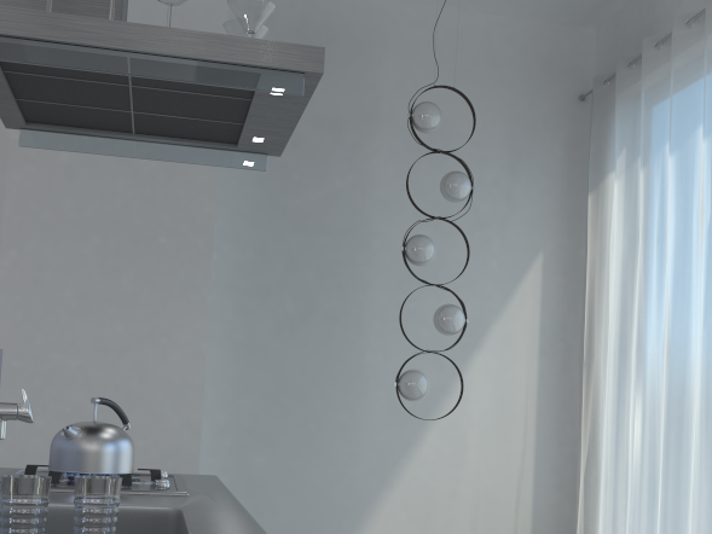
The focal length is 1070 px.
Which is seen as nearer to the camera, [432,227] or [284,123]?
[284,123]

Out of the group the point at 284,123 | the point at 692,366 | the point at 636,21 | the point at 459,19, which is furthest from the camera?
the point at 459,19

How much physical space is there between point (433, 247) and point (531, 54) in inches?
65.0

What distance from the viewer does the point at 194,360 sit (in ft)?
16.1

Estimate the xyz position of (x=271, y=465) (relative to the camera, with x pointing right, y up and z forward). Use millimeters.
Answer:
(-458, -1077, 5778)

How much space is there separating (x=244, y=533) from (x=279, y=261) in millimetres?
3955

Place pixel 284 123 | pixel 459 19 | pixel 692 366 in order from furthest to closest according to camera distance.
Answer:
1. pixel 459 19
2. pixel 692 366
3. pixel 284 123

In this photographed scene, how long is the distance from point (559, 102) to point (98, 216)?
2.85 metres

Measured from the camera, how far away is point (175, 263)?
4960 millimetres

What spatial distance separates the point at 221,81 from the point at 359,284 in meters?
3.25

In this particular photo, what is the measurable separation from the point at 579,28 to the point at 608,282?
163cm

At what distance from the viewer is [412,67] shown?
620cm

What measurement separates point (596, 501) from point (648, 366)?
95cm

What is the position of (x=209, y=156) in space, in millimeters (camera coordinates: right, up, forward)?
(-499, 376, 3737)

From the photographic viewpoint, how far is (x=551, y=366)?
614 centimetres

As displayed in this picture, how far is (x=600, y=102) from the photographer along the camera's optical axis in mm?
6047

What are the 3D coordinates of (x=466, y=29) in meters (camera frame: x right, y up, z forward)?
(0.64, 1.37, 6.29)

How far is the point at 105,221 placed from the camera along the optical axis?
4928 mm

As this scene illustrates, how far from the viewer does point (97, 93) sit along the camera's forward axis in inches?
127

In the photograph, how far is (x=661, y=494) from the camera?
4827 millimetres

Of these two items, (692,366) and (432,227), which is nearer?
(692,366)

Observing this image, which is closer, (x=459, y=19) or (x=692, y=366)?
(x=692, y=366)

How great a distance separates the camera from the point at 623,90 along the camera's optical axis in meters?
5.73
